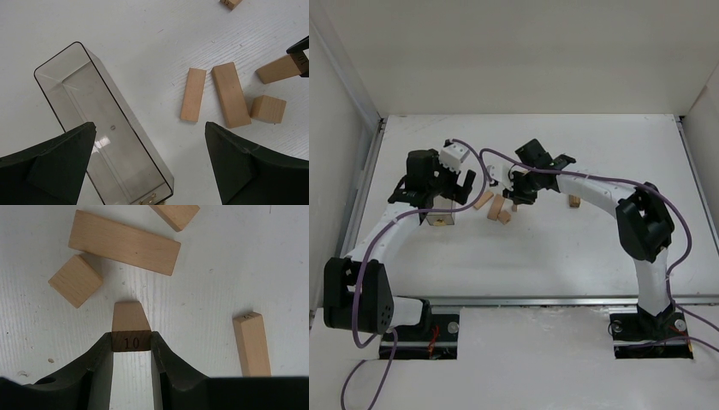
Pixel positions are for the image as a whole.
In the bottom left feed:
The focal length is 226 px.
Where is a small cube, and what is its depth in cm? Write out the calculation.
Position in the image: (75, 281)
Edges: (62, 295), (91, 266)
Size in the image = sqrt((91 - 62)**2 + (295 - 266)**2) = 41 px
Real size ~ 3.0 cm
Distance from the camera = focal length * real size / size in the image = 226 * 3.0 / 41 = 16.5 cm
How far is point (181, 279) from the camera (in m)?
0.213
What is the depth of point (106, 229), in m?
0.177
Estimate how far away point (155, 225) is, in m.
0.197
